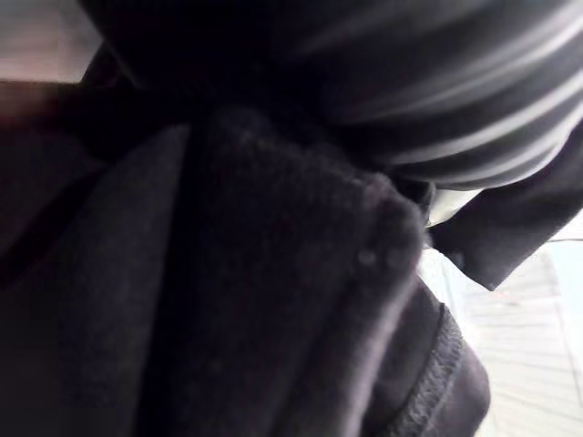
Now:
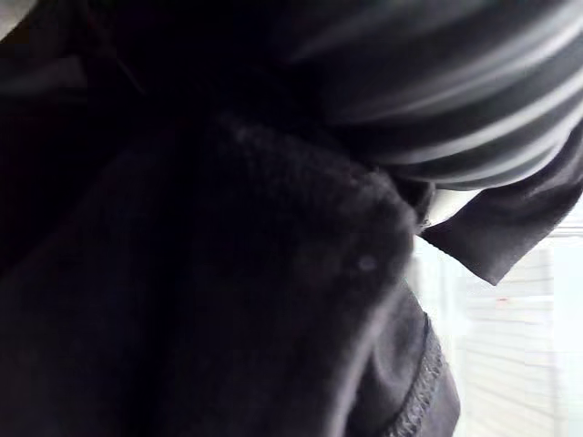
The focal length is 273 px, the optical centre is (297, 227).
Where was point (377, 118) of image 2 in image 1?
on the gripper
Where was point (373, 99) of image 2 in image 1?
on the gripper
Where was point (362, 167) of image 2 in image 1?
on the gripper
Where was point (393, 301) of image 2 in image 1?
on the gripper
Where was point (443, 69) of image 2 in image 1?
on the gripper
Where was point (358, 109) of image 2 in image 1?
on the gripper
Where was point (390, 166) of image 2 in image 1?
on the gripper
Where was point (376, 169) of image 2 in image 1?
on the gripper
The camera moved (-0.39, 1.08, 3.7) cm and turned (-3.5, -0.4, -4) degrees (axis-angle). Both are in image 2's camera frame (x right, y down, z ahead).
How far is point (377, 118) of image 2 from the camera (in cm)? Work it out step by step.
Same point in image 1: it moves with the camera, so can't triangulate
Estimated depth ≈ 6.1 cm
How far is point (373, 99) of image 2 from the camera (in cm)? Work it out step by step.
Same point in image 1: it moves with the camera, so can't triangulate
Estimated depth ≈ 5.8 cm
